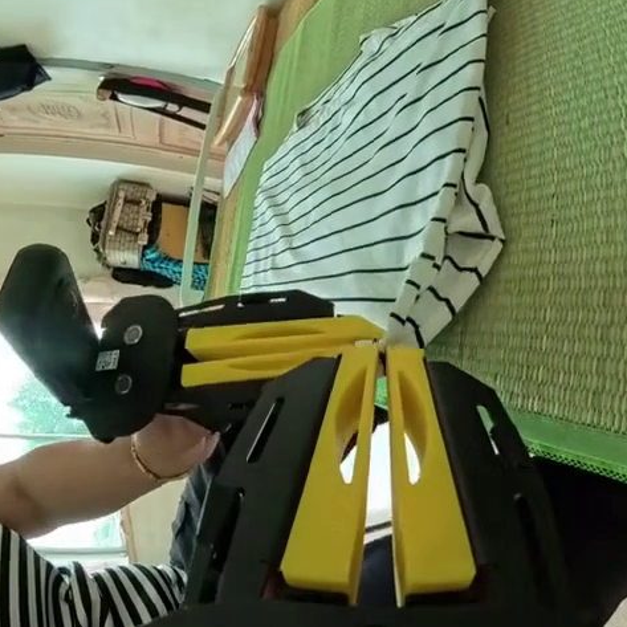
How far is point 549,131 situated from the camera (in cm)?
19.5

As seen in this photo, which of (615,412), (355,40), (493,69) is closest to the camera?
(615,412)

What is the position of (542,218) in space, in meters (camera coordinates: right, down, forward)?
(0.137, -0.062, 0.195)

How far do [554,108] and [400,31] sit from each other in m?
0.27

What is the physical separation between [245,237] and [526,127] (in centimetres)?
79.5

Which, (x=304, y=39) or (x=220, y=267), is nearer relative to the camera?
(x=304, y=39)

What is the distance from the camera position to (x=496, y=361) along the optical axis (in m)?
0.21

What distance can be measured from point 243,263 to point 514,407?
2.643 ft

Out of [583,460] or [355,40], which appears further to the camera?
[355,40]

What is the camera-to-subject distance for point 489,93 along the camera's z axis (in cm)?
24.8

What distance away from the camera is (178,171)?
272.9 cm

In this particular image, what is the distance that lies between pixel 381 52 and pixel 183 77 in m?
1.49

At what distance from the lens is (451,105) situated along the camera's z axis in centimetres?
25.1

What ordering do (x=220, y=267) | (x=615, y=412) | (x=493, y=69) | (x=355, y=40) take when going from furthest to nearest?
(x=220, y=267) > (x=355, y=40) > (x=493, y=69) > (x=615, y=412)

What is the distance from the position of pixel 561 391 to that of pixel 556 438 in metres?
0.03

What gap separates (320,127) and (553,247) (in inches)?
18.91

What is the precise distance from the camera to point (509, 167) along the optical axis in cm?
22.5

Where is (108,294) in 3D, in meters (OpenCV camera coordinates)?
(-2.226, -0.240, 3.749)

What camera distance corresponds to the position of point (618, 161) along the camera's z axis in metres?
0.15

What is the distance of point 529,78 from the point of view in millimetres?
212

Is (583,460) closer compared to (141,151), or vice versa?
(583,460)

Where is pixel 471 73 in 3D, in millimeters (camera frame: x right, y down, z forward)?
(112, -190, 237)

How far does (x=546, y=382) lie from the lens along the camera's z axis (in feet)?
0.57
